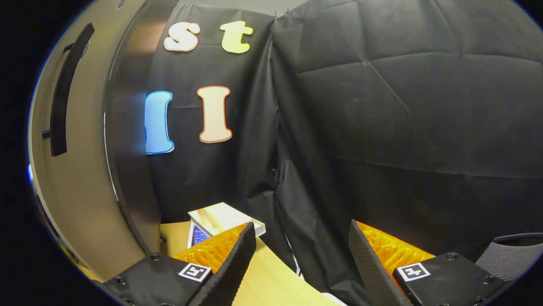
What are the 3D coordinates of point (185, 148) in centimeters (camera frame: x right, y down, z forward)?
(-40.0, -2.0, 79.1)

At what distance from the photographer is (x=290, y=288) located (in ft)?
1.27

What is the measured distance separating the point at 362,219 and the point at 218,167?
703 mm

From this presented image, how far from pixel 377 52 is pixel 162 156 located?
934 millimetres

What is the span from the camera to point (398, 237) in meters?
0.45

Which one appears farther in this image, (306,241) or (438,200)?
(306,241)

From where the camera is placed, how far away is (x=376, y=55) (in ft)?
1.39

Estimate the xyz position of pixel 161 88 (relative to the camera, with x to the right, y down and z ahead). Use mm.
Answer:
(-502, -307, 665)

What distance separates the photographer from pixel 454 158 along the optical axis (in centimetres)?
29.0

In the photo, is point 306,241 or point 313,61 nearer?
point 313,61

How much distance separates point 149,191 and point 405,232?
0.84 metres

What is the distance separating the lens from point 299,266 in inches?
37.94

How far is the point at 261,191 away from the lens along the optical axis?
3.323ft

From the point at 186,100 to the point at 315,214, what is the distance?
87.2 cm

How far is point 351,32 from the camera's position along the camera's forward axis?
47.2 centimetres

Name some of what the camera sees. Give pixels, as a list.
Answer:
- wooden floor (273,301)
- black handle (63,92)

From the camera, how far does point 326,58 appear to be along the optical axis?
577 millimetres

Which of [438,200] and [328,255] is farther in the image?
[328,255]
